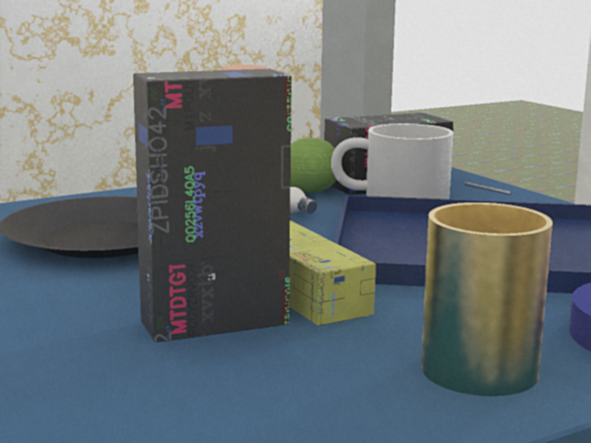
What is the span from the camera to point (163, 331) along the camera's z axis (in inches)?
25.22

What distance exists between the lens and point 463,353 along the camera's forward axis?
0.57 m

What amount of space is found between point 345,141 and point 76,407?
19.66 inches

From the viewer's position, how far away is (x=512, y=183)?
4.55 meters

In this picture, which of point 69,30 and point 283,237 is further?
point 69,30

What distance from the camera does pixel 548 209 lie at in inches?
36.86

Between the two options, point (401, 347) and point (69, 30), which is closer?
point (401, 347)

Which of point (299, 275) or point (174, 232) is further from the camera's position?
point (299, 275)

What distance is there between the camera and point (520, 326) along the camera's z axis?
562 millimetres

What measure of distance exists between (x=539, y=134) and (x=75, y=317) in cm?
536.1

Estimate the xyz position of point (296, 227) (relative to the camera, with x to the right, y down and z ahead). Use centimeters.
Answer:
(0.1, 0.5, 76.7)

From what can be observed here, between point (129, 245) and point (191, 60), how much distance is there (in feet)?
1.70

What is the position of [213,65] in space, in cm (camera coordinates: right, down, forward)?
(-11.0, -21.1, 131.7)

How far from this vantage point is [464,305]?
1.839ft

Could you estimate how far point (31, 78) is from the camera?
1194mm

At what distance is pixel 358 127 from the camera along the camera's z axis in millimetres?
1013

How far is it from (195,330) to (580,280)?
11.73 inches

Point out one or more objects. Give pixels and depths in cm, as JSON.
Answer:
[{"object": "bulb", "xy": [301, 202], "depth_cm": 93.2}]
